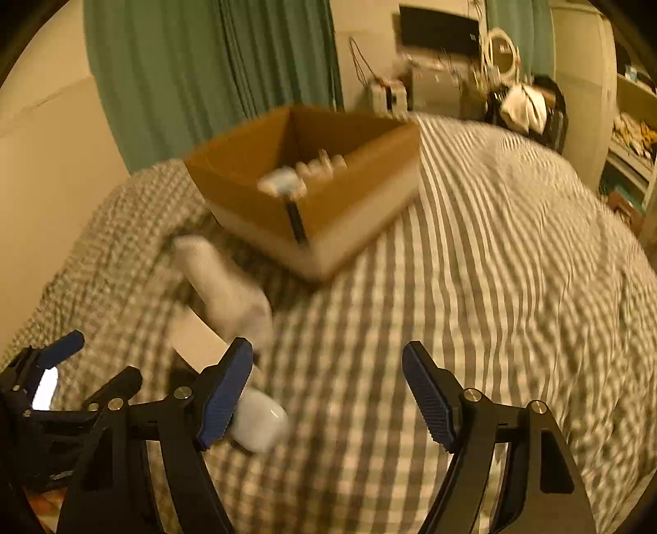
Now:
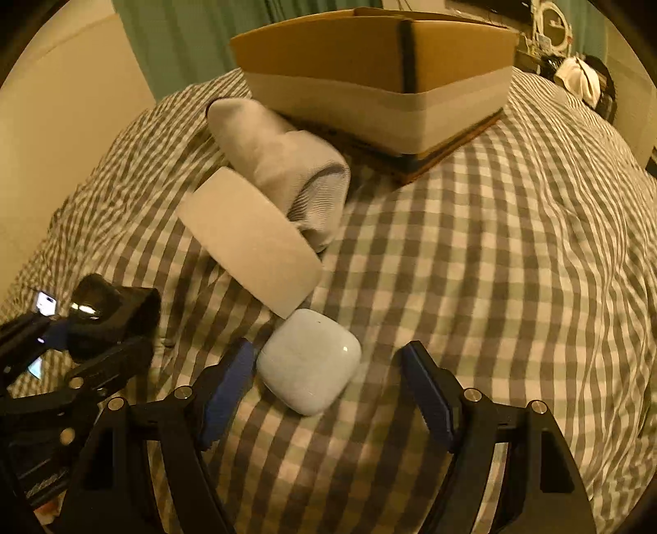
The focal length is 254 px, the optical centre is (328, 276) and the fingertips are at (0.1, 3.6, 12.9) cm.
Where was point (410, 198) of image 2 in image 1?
[317, 308]
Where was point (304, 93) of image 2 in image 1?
[240, 226]
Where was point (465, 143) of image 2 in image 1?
[371, 242]
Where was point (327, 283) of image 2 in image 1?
[265, 372]
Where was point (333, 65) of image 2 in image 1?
[254, 215]
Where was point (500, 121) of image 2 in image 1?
[412, 204]
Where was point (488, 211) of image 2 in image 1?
[376, 312]
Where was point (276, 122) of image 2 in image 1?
[221, 265]
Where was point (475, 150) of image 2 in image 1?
[377, 251]
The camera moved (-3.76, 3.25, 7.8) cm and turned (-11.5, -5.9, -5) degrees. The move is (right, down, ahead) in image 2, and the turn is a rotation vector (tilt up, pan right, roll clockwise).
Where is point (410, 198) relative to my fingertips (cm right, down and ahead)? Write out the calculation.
Same point in image 1: (317, 308)
Lens distortion: too large to triangulate
Depth ≈ 14.8 cm
Right of the camera ≈ 5.1 cm
Down from the camera ≈ -4.9 cm
From the fingertips = (right, down, depth) - fingertips = (5.1, -4.9, 14.8) - (0.1, 3.6, 12.9) = (5.0, -8.5, 1.9) cm
Would closing now pinch that exact spot? no
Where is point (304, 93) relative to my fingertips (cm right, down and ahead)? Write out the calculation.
Same point in image 1: (240, 226)
Lens distortion: too large to triangulate
Depth ≈ 15.2 cm
Right of the camera ≈ -1.8 cm
Down from the camera ≈ -13.5 cm
From the fingertips = (right, down, depth) - fingertips = (-1.8, -13.5, 15.2) - (0.1, 3.6, 12.9) = (-1.9, -17.1, 2.3) cm
Would closing now pinch that exact spot? no
